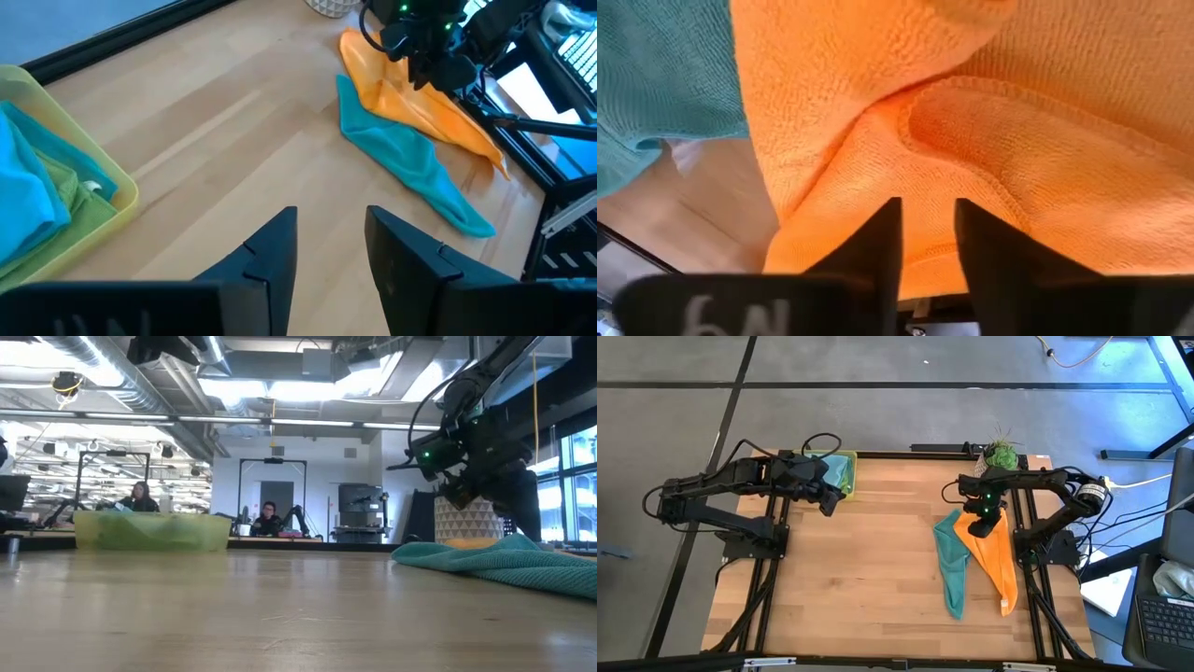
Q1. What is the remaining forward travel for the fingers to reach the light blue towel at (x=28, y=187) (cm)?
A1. 16.1 centimeters

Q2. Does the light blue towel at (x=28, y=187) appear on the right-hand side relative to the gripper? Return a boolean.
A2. false

